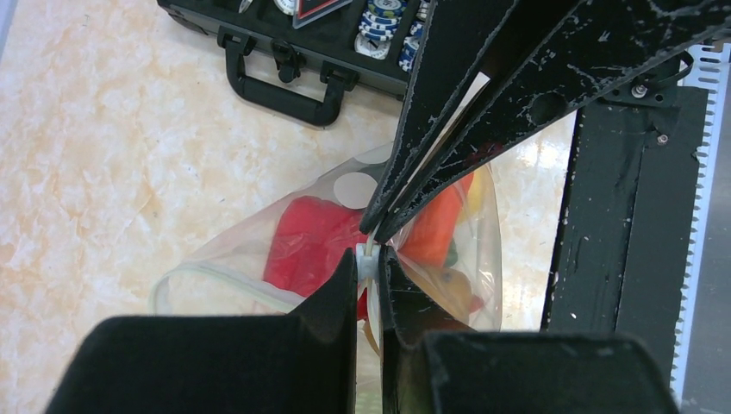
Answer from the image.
> What is the distance between pixel column 509, row 22 and pixel column 279, row 47, measured point to point in m? Roughly is fine.
0.33 m
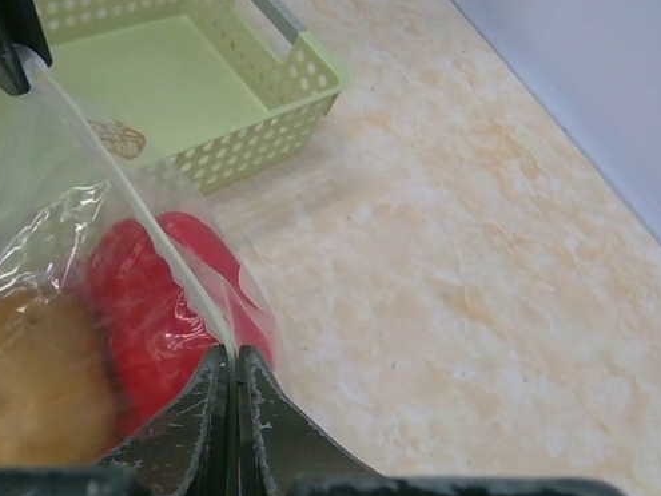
> What is the distance between pixel column 92, row 313 and pixel column 317, row 404, measured point to point in m? Roughly is fine.
0.22 m
